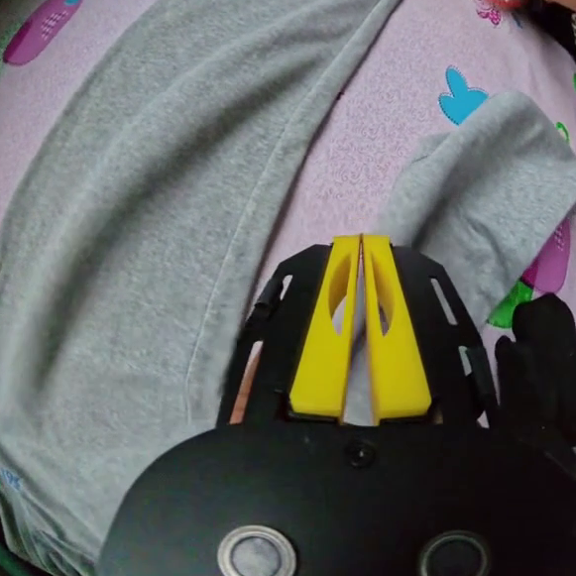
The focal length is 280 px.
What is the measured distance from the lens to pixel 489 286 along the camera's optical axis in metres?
0.221

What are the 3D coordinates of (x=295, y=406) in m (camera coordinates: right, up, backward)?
(0.001, -0.030, -0.068)

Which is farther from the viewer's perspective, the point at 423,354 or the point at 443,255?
the point at 443,255

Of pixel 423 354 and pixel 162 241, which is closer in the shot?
pixel 423 354

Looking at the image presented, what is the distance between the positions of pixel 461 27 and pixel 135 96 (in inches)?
16.97

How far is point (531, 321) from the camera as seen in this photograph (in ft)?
0.687

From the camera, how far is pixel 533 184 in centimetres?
18.1

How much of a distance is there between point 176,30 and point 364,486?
1.187 ft

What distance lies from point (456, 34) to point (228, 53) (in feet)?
1.016

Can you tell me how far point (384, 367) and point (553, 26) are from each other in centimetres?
77.1

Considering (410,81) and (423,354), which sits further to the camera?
(410,81)

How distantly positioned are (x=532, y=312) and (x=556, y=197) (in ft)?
0.396

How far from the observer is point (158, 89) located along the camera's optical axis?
206mm

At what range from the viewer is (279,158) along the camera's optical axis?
217 millimetres

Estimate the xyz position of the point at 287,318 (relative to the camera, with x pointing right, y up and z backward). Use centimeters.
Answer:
(0.0, -1.0, -8.8)

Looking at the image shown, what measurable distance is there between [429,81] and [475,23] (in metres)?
0.203

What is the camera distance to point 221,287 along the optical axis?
218mm

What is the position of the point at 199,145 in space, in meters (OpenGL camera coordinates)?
(-0.078, 0.114, -0.211)

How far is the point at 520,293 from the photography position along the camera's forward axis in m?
0.243

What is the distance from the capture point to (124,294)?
0.211 m

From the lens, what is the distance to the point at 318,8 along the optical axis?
0.213 metres
